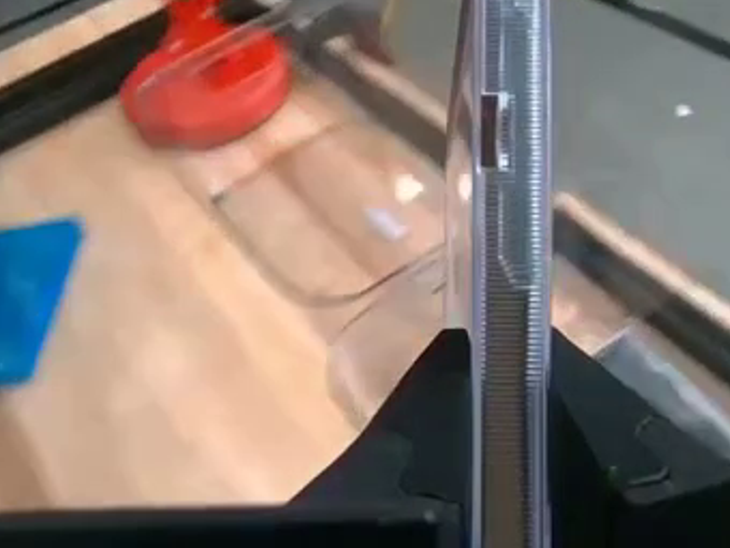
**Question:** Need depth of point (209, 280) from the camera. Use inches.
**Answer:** Maybe 19.2 inches.

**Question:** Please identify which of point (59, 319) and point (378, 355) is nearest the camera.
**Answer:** That's point (378, 355).

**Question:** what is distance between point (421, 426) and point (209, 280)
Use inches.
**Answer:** Roughly 17.0 inches.

